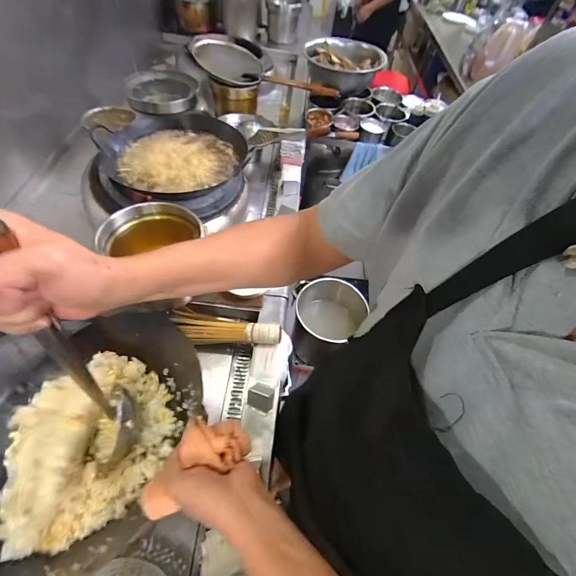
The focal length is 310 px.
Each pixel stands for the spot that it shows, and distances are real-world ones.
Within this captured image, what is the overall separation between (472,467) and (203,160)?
1.03 meters

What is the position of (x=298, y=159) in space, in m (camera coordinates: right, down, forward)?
(0.040, -0.498, 1.203)

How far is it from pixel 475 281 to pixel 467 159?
0.311 ft

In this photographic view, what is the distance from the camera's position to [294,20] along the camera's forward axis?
1.76 metres

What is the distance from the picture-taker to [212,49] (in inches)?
50.06

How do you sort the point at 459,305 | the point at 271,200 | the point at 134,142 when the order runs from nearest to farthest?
the point at 459,305 < the point at 134,142 < the point at 271,200

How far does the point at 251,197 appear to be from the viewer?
45.62 inches

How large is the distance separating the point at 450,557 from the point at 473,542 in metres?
0.03

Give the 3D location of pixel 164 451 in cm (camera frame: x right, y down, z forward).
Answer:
(-19.7, 26.2, 49.8)

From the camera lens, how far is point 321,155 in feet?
5.17

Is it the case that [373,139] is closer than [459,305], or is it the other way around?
[459,305]

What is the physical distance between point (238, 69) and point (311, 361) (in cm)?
128.3

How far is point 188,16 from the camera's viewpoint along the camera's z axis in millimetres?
1799

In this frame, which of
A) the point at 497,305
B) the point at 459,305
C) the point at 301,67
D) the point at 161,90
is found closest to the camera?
the point at 497,305

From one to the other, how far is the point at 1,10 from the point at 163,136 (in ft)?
2.71

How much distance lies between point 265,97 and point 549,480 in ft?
5.83

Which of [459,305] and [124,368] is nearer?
[459,305]

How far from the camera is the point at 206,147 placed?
1.03 meters

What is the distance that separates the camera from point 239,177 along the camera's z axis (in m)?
1.02

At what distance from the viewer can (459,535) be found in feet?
1.01

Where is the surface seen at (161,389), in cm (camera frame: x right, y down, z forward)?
(-23.8, 19.1, 58.7)

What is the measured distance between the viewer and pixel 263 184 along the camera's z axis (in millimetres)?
1199

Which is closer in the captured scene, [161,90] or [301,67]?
[161,90]
